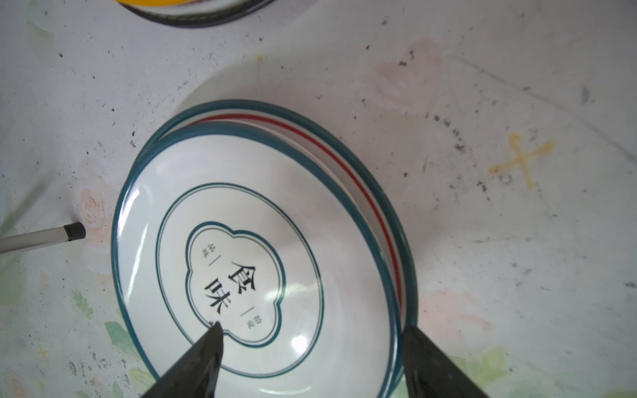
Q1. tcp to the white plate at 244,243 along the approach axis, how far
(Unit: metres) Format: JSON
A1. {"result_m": 0.048}

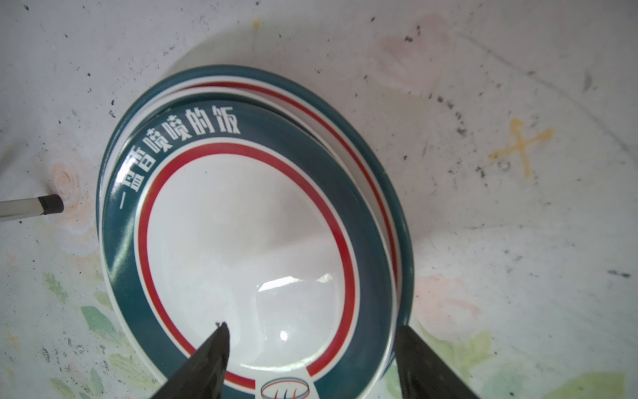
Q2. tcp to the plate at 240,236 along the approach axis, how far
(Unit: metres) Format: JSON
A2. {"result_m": 0.056}

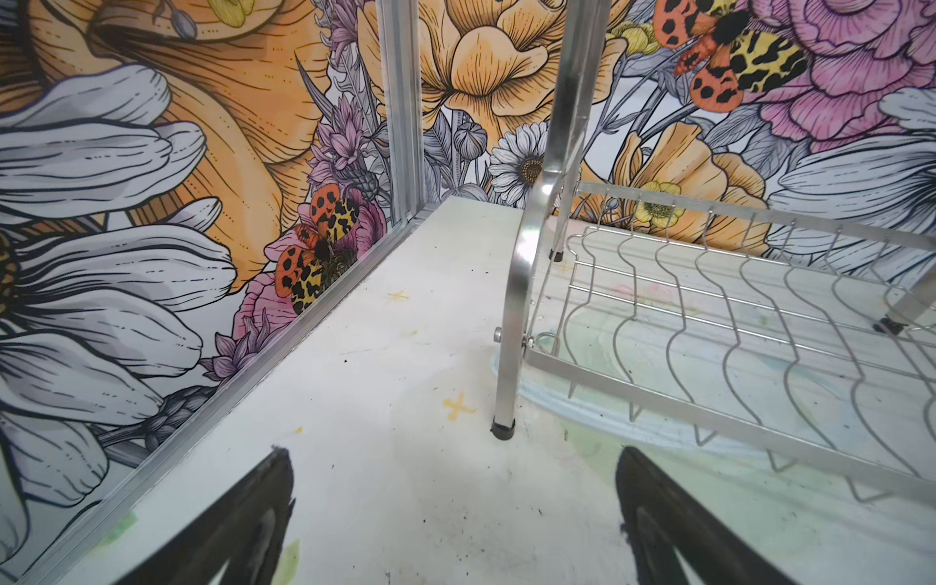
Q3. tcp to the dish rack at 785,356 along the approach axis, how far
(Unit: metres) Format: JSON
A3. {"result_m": 0.166}

